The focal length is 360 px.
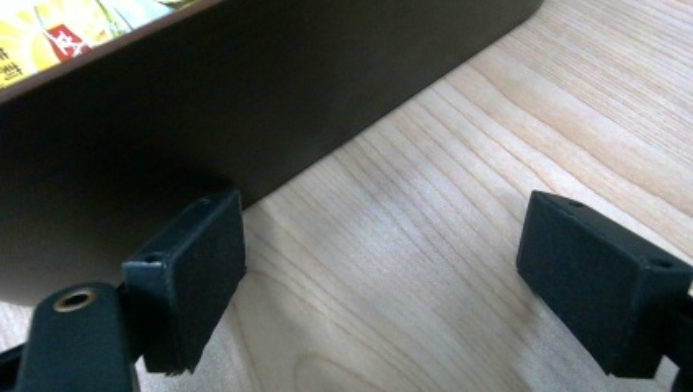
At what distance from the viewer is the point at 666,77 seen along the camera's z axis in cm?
13.4

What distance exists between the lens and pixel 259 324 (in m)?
0.09

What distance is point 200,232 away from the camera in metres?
0.07

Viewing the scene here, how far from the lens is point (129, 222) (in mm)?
81

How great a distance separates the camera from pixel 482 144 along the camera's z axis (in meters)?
0.12

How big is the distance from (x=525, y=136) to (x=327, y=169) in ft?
0.23

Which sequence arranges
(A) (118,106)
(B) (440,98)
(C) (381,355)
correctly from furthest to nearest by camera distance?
(B) (440,98), (C) (381,355), (A) (118,106)

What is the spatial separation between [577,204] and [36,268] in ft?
0.38

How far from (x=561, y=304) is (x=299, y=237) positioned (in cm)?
6.8

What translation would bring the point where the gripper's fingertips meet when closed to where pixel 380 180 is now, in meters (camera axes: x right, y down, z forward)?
(0.002, -0.011, 0.002)

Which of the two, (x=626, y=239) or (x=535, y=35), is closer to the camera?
(x=626, y=239)

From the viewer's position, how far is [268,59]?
2.93 inches

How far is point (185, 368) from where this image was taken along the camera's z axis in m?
0.06

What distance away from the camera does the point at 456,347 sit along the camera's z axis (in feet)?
0.30

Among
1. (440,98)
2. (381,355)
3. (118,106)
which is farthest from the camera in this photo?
(440,98)

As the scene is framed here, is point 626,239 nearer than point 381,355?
Yes

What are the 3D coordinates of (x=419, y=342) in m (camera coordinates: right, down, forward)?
(0.019, 0.038, 0.092)

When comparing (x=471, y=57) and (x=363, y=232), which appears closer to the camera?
(x=363, y=232)

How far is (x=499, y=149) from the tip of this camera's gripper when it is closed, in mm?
49

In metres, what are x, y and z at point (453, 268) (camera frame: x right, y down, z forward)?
(0.030, 0.021, 0.101)

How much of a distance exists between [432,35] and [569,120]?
0.196 feet

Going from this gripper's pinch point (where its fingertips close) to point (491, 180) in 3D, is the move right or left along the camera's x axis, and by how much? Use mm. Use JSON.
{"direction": "right", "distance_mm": 38}

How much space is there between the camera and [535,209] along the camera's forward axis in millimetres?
83

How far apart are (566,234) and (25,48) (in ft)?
0.39

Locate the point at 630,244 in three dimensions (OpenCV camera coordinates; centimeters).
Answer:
(5.1, 0.9, 6.3)

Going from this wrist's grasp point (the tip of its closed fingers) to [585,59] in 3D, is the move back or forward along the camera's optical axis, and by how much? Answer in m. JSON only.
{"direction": "forward", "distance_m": 0.027}
